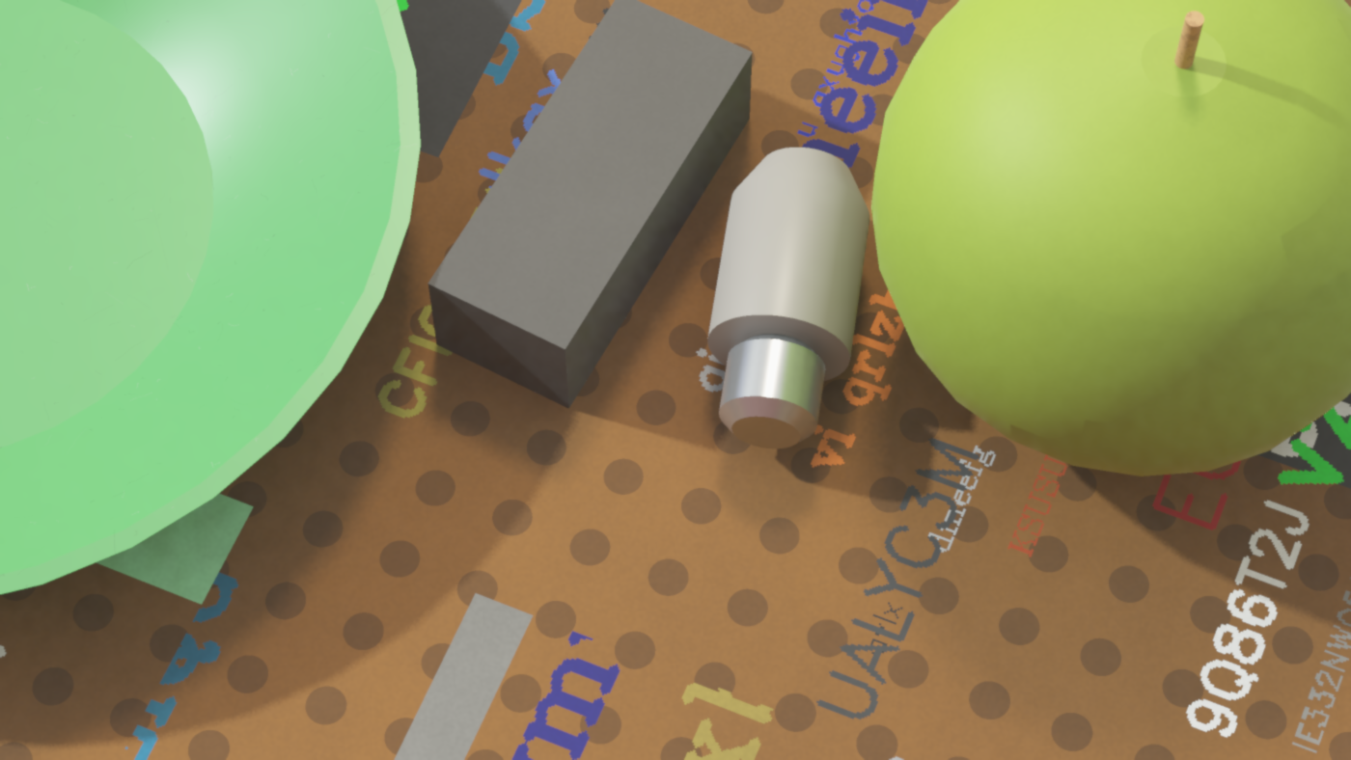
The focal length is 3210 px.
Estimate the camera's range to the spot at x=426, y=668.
The image puts the spot at x=426, y=668 at a depth of 47.0 cm.

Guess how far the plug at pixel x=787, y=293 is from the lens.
The z-distance from the camera to the plug at pixel x=787, y=293 is 47.5 cm.

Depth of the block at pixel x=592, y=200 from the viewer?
The block at pixel x=592, y=200 sits 48.5 cm from the camera.

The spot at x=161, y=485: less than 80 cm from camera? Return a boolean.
True

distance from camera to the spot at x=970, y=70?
From where the picture was taken, the spot at x=970, y=70 is about 44.3 cm away.

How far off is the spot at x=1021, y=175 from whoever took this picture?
The spot at x=1021, y=175 lies at roughly 43.2 cm from the camera.

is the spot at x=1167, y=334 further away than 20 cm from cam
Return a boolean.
True

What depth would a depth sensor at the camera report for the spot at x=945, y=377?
The estimated depth of the spot at x=945, y=377 from the camera is 45.9 cm.

